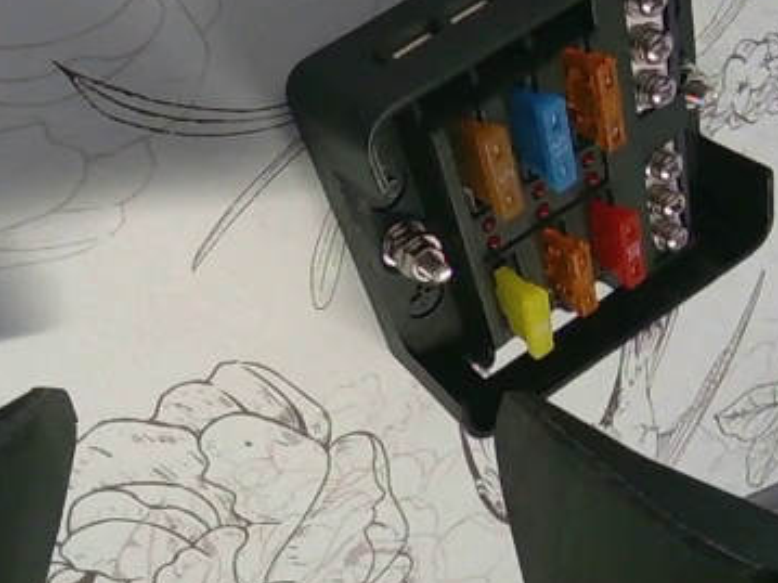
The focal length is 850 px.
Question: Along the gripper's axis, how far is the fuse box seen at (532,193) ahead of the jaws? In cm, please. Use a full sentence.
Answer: The forward offset of the fuse box seen at (532,193) from the gripper's fingertips along the tool axis is 4.1 cm.

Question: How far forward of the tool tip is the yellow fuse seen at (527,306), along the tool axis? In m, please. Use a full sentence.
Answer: Along where the gripper points, the separation between its tips and the yellow fuse seen at (527,306) is 0.026 m.

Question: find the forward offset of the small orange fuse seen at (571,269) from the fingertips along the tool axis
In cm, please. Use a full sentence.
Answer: The forward distance from the fingertips along the gripper's axis to the small orange fuse seen at (571,269) is 3.4 cm.

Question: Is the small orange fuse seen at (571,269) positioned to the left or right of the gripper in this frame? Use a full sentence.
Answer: Relative to the end effector, the small orange fuse seen at (571,269) falls on the right.

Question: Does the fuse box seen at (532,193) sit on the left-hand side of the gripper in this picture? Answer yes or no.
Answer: No

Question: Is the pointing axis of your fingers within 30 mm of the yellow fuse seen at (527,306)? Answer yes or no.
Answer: No

